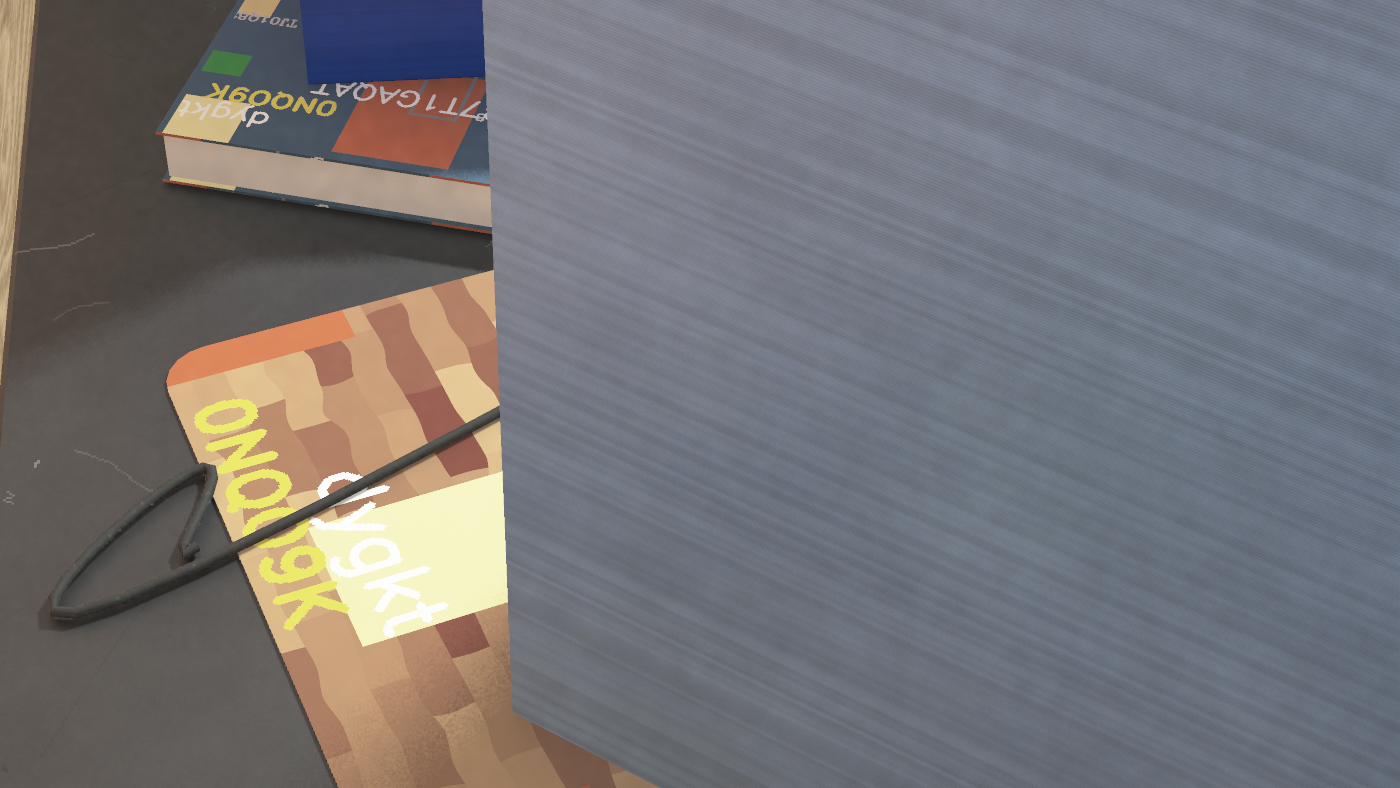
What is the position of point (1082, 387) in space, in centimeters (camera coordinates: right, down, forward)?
(7.0, -0.1, 46.6)

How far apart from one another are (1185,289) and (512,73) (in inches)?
5.58

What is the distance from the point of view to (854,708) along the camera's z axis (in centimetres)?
56.0

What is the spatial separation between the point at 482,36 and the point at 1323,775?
396mm

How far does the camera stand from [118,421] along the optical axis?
71.1cm

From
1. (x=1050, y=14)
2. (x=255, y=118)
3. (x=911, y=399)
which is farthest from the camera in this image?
(x=255, y=118)

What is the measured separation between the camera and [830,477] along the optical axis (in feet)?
1.702

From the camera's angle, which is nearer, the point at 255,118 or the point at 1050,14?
the point at 1050,14

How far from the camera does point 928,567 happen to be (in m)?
0.519

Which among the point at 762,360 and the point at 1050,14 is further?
the point at 762,360

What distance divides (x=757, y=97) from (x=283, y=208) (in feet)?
1.125

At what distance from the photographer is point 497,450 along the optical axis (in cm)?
70.5

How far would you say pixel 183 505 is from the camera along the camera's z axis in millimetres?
688

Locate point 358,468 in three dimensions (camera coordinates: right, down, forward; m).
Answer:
(-0.093, 0.020, 0.699)

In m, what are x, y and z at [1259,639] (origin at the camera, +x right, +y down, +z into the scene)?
(0.105, 0.046, 0.479)

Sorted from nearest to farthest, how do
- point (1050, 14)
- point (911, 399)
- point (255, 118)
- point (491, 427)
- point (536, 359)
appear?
point (1050, 14) < point (911, 399) < point (536, 359) < point (491, 427) < point (255, 118)

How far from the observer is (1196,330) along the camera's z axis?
1.455ft

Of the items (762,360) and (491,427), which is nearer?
(762,360)

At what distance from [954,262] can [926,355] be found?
0.081 feet

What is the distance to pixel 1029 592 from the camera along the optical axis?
506 millimetres

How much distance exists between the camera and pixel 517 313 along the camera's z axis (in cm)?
54.3

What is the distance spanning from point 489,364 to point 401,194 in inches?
2.90

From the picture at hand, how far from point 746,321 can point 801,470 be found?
0.120 ft
